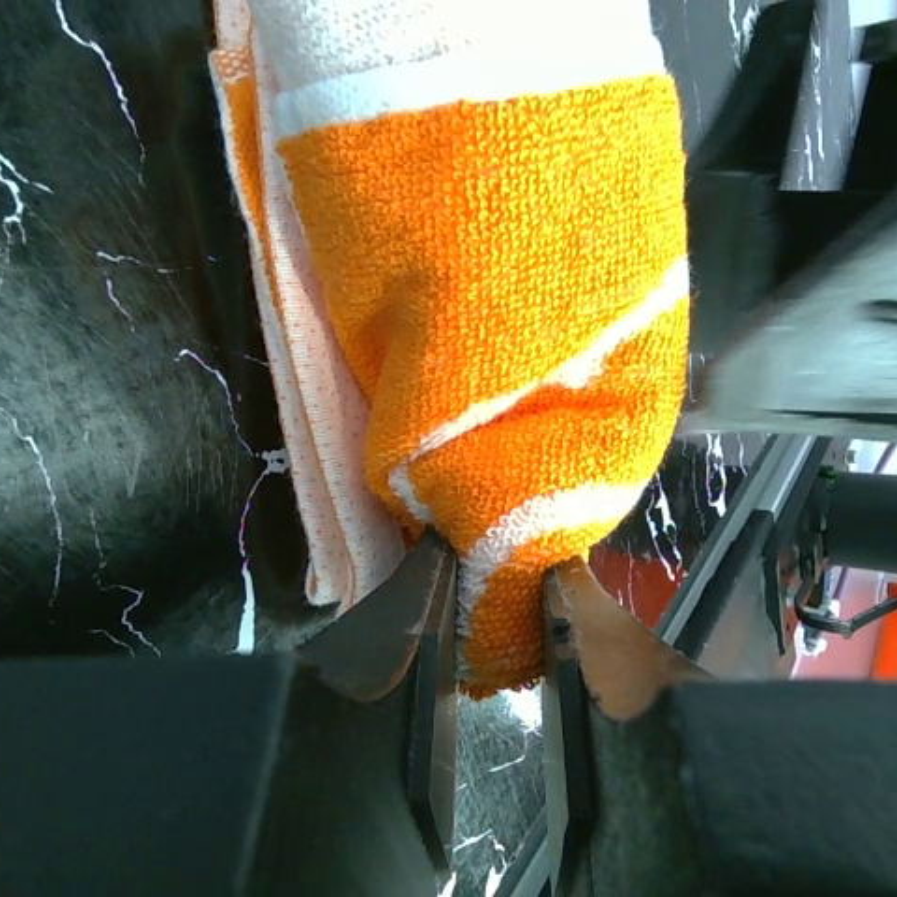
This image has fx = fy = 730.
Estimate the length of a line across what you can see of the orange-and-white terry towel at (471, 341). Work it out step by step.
True span ≈ 7.2 cm
Opposite edges: (271, 350), (685, 332)
Span in pixels = √((685 - 271)² + (350 - 332)²) = 414 px
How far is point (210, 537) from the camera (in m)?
0.130
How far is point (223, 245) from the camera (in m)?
0.130
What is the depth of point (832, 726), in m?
0.033
